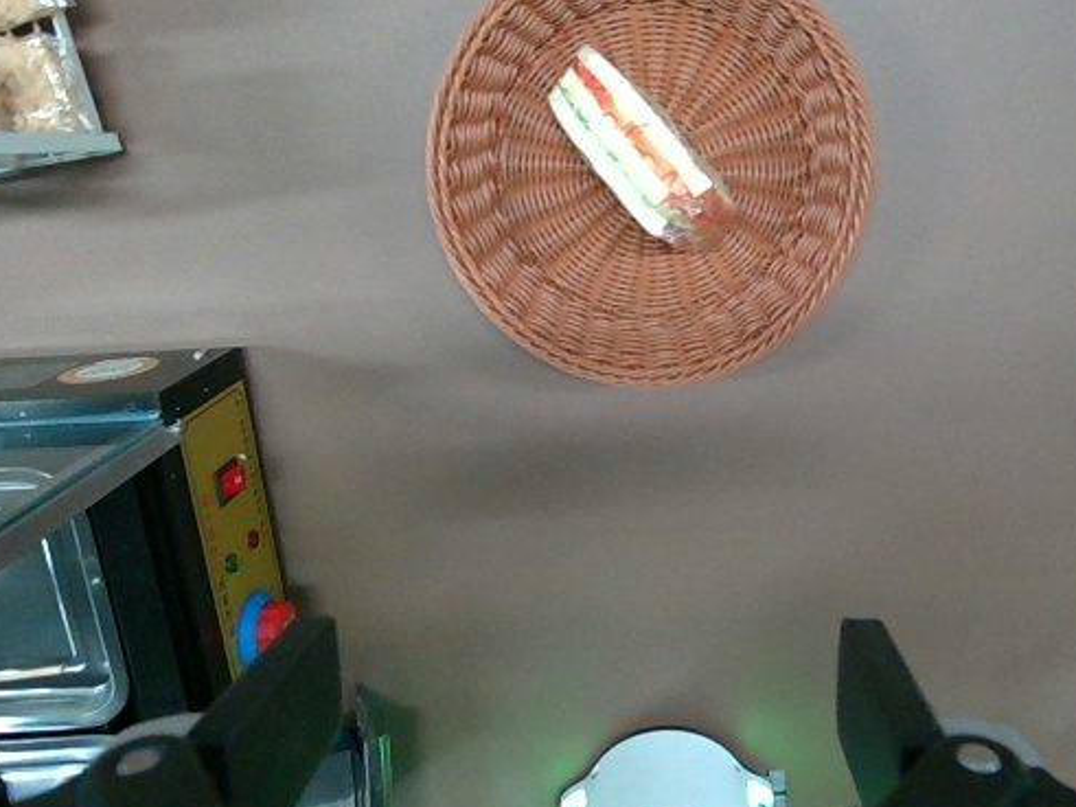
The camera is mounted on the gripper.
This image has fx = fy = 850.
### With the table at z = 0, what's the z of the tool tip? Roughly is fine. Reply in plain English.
The fingertips are 48 centimetres off the table.

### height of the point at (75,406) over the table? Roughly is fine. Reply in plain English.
The point at (75,406) is 12 centimetres above the table.

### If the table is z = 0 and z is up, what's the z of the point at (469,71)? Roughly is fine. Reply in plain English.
Relative to the table, the height of the point at (469,71) is 5 centimetres.

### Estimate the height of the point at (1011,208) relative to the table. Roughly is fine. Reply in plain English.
Relative to the table, the height of the point at (1011,208) is 0 centimetres.

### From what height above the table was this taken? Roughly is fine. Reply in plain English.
The lens's height over the table is 62 centimetres.

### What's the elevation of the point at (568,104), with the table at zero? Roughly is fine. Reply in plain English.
Relative to the table, the height of the point at (568,104) is 5 centimetres.

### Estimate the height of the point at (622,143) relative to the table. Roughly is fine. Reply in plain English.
The point at (622,143) is 9 centimetres above the table.

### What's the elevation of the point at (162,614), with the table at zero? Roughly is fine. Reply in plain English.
Relative to the table, the height of the point at (162,614) is 14 centimetres.

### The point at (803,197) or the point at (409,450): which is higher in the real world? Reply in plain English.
The one that's higher is the point at (803,197).

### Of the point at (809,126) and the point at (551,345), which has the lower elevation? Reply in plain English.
Of the point at (809,126) and the point at (551,345), the point at (809,126) is lower.

